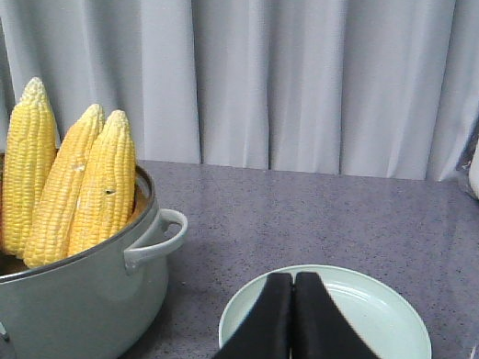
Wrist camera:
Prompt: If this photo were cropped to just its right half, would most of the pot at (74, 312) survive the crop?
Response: no

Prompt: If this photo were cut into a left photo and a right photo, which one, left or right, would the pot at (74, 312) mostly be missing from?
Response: right

